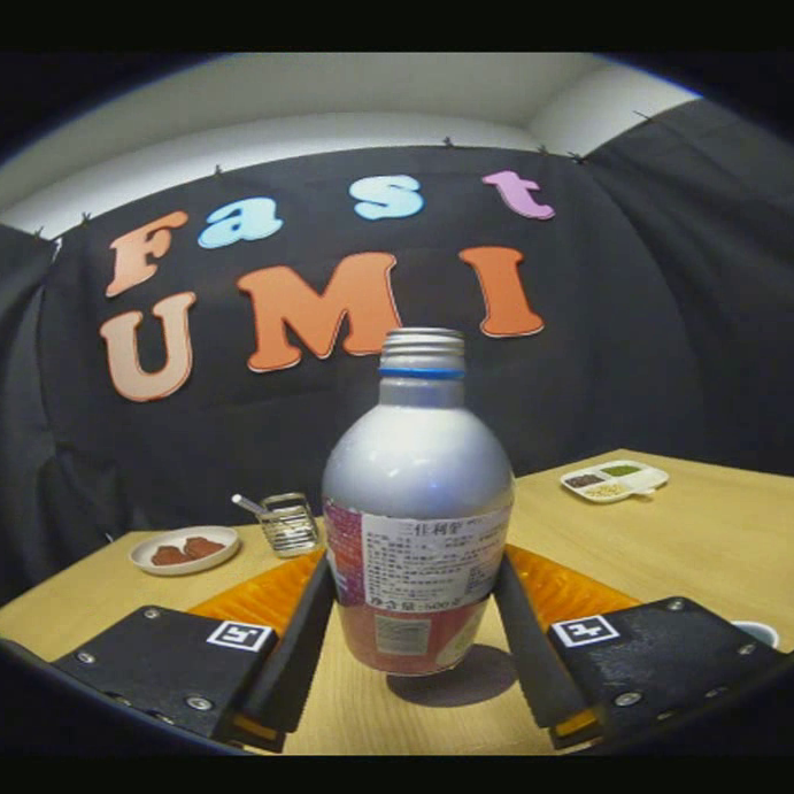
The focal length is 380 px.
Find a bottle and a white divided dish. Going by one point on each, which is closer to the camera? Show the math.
Bottle: at (416, 508), depth ~ 10.3 cm
White divided dish: at (615, 480), depth ~ 59.9 cm
Depths: 10.3 < 59.9
Closer to the camera: bottle
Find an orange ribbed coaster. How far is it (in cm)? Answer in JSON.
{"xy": [575, 588], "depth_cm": 9.9}
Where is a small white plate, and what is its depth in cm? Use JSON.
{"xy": [185, 550], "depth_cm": 60.2}
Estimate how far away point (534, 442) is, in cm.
95.1
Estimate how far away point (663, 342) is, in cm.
89.8
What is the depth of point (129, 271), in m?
0.801
